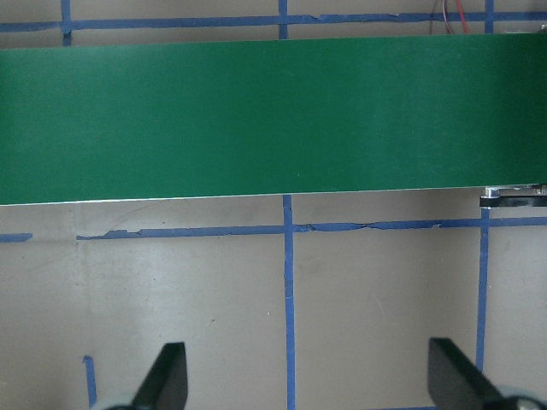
How far would my fingertips travel in a straight line to get to the green conveyor belt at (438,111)? (in cm)
The Euclidean distance from the gripper fingertips to the green conveyor belt is 31.8 cm.
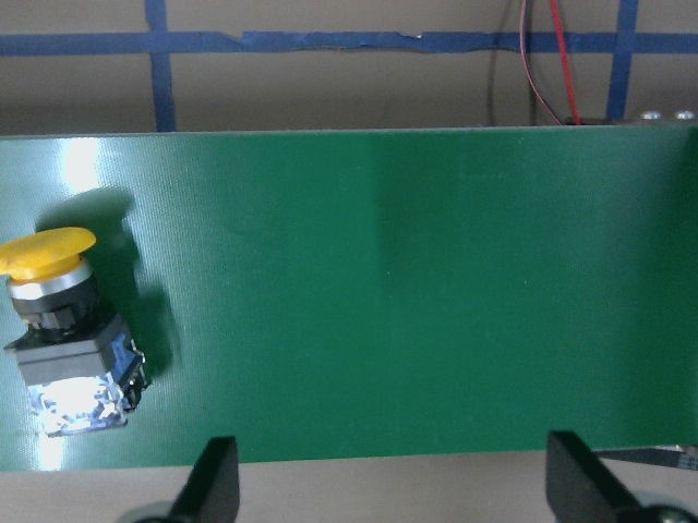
How far would my fingertips travel in a straight line to get to the yellow-capped button? (in cm)
The Euclidean distance from the gripper fingertips to the yellow-capped button is 14.0 cm.
